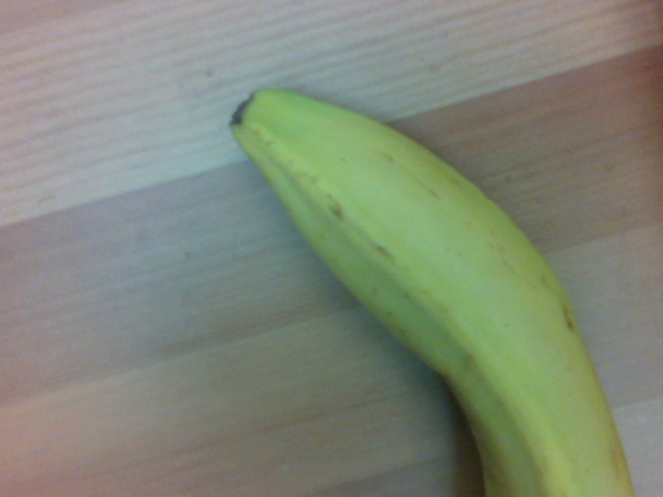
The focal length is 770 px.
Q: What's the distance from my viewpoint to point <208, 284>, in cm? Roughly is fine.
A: It's about 17 cm away.
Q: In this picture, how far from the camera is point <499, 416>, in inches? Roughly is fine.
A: Somewhere near 6 in.
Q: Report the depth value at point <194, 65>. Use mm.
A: Maybe 168 mm.
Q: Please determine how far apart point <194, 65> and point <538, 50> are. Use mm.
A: About 75 mm apart.
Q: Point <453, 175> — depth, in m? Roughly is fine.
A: About 0.15 m from the camera.
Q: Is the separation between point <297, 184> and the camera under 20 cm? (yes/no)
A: Yes
